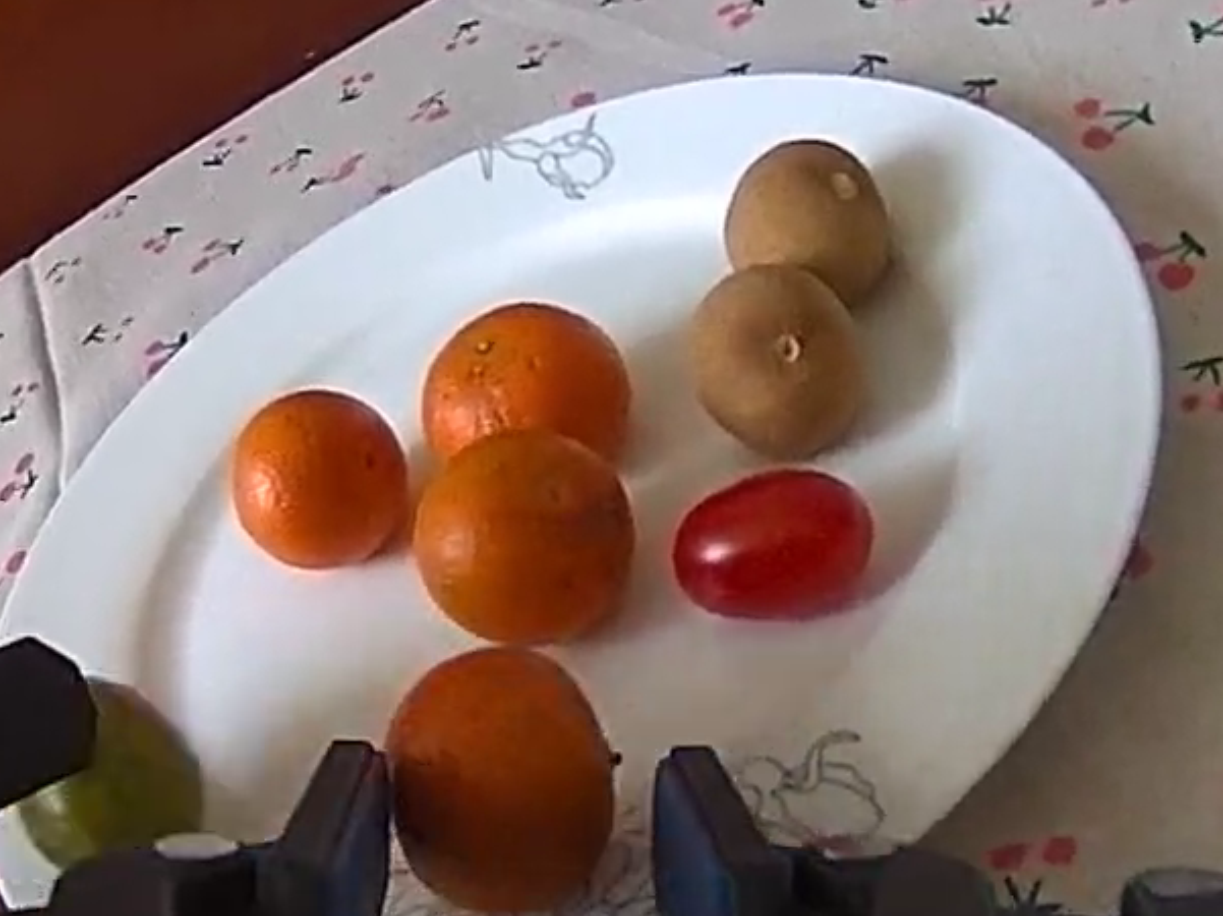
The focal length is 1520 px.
**with the brown kiwi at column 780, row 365 as reference, is the red tomato at column 780, row 538 up or down in the image**
down

**Which is it for the brown kiwi to reach the tangerine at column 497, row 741: farther from the camera, or closer to it?**
closer

**With the red tomato at column 780, row 538 as the goal, is the required motion of the white plate at column 1006, row 446 to the left or to the right in the image?**
left

**With the brown kiwi as the reference, is the white plate at column 1006, row 446 to its left or right in the image?**
right

**The tangerine doesn't move. Which way, right or left, does the red tomato at column 780, row 538 need to travel in the image to reach it?**
left

**For grasp planning: is the width of the red tomato at column 780, row 538 less than 40mm? Yes or no?**
yes

